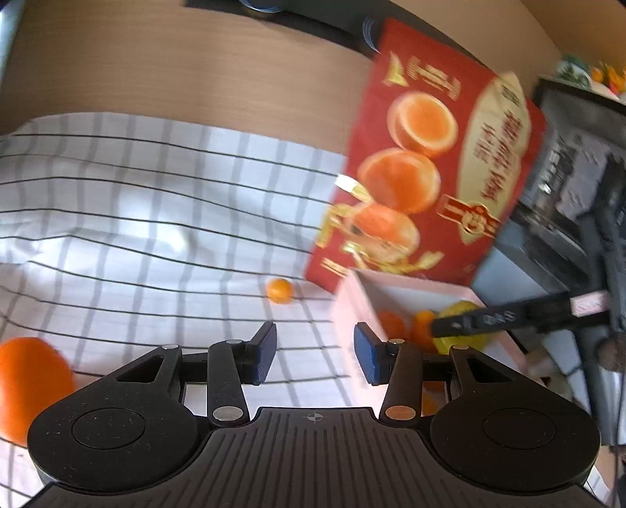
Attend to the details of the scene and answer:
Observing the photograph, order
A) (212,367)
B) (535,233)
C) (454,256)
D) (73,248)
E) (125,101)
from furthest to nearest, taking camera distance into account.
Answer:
(535,233) → (454,256) → (125,101) → (73,248) → (212,367)

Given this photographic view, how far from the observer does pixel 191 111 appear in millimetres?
290

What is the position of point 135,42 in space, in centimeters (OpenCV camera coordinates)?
(-20.3, -24.5, 21.7)

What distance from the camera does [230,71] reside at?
27.7cm

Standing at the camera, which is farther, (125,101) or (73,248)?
(125,101)

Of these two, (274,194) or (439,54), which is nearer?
(439,54)

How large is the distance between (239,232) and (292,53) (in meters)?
0.226

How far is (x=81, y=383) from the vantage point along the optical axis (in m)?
0.162

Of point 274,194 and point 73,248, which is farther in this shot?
point 274,194

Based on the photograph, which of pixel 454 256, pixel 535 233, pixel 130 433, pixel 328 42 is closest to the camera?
pixel 130 433

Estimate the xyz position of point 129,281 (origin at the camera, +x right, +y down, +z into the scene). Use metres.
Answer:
(-0.193, 0.026, 0.263)

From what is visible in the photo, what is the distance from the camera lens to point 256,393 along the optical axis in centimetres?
22.5

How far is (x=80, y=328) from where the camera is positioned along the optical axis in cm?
20.2

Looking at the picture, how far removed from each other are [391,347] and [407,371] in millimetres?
26

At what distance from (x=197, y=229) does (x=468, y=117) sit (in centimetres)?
33.5

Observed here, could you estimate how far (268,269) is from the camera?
35.8 cm

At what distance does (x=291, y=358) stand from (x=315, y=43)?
0.356m

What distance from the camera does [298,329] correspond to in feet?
1.011

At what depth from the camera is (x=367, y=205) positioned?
330 mm

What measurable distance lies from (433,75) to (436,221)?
17.5cm

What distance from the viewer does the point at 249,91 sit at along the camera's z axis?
11.72 inches

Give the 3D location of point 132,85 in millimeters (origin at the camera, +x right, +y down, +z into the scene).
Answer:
(-208, -199, 246)
